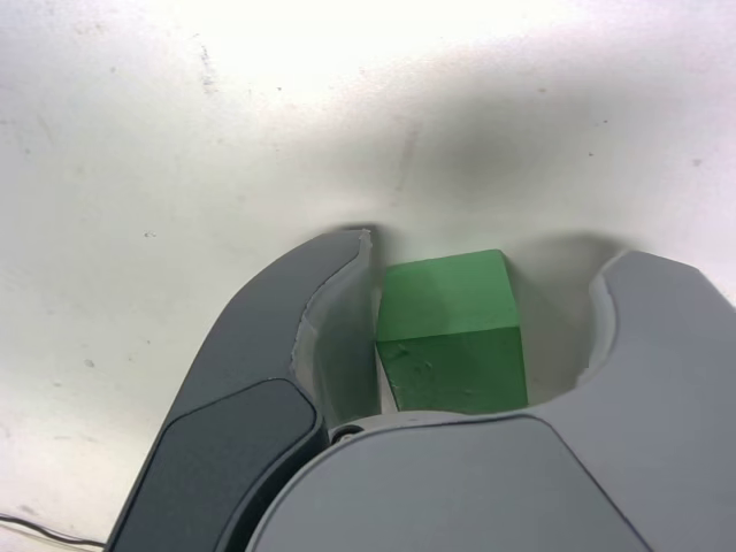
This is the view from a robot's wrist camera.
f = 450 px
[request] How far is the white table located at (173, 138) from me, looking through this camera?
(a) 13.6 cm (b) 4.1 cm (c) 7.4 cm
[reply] a
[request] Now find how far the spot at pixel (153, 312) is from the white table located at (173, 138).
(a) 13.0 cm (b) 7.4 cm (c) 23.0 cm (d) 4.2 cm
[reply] b
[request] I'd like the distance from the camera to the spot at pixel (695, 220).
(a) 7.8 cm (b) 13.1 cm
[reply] b
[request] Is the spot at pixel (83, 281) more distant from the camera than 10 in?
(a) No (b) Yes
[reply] a
